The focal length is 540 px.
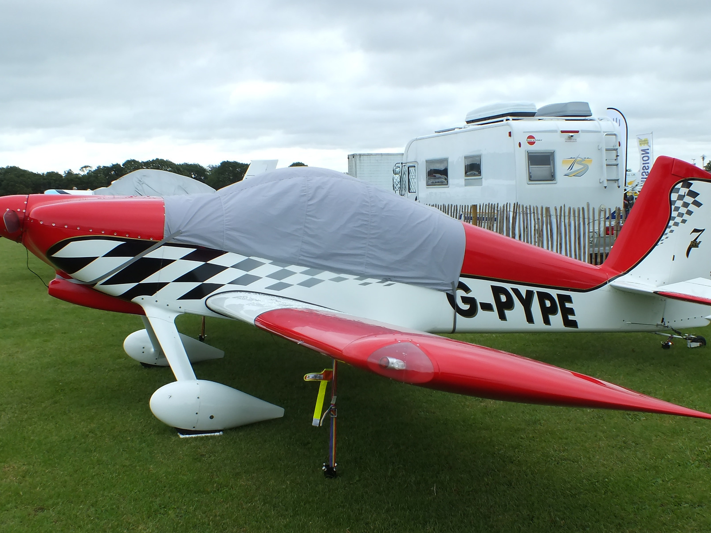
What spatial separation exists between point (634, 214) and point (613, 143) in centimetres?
632

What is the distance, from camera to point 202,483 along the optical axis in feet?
11.1

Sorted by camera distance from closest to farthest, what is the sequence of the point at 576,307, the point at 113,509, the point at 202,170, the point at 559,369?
the point at 559,369
the point at 113,509
the point at 576,307
the point at 202,170

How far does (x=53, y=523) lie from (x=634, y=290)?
477 cm

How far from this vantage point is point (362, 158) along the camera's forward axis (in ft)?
75.3

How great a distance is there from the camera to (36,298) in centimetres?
895

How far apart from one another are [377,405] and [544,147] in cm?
777

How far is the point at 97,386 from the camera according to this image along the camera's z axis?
5002 mm

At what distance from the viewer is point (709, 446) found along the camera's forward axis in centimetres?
374

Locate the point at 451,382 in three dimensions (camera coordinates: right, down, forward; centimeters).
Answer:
(38, 45, 212)

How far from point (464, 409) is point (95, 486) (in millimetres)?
2752

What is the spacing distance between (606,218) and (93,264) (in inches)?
363

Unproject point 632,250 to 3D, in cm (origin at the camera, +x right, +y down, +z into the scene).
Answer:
(269, -16, 515)

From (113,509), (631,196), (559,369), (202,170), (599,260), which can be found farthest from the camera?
(202,170)

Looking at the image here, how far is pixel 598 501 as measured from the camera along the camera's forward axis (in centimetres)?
315

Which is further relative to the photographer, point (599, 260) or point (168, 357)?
point (599, 260)

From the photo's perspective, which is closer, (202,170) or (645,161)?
(645,161)

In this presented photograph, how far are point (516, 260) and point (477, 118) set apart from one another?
28.5 feet

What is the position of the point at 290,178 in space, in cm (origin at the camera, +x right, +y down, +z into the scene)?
(-54, -74, 458)

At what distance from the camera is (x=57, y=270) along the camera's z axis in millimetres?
4611

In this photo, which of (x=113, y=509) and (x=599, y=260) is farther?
(x=599, y=260)

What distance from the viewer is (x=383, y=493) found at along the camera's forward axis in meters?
3.29

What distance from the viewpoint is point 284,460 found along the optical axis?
144 inches
